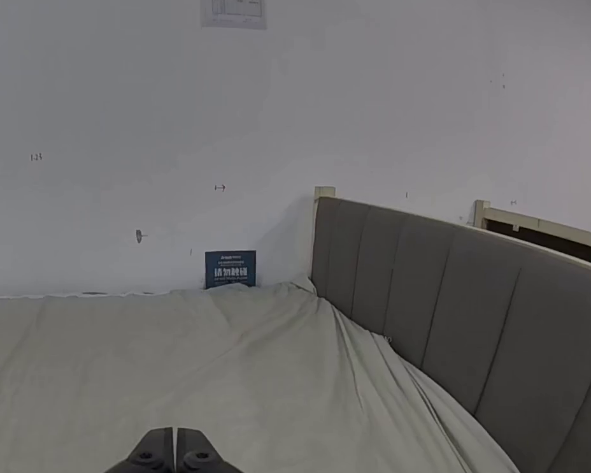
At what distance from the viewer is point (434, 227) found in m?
0.675

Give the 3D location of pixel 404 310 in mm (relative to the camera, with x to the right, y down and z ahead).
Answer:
(227, 142, 724)

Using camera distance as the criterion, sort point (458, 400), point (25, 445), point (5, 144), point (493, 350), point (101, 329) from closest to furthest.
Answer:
point (25, 445)
point (493, 350)
point (458, 400)
point (101, 329)
point (5, 144)

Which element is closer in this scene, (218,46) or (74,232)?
(74,232)

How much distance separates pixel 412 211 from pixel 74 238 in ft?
4.232

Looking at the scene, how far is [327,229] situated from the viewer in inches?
44.13

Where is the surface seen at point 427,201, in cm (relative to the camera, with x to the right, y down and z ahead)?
(55.9, -15.2, 149.3)

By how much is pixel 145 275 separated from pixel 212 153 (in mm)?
470

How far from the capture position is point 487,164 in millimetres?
1593

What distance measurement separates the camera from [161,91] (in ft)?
3.502

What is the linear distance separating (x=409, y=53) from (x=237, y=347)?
1314 millimetres

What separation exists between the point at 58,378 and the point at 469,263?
75.5 cm

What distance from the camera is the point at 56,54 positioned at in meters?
0.916

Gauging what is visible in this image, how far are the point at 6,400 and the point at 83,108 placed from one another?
92.2 centimetres

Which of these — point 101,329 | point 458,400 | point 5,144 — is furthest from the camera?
point 5,144

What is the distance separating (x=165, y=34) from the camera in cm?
103.8

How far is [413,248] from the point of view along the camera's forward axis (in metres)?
0.718

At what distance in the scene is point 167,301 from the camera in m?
1.000

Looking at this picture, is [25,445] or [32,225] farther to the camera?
[32,225]

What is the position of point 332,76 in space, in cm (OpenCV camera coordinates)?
(16.0, -57.5, 126.5)

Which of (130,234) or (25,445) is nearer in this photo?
(25,445)

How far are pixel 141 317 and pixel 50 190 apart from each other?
0.552 metres

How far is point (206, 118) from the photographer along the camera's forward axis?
3.720ft
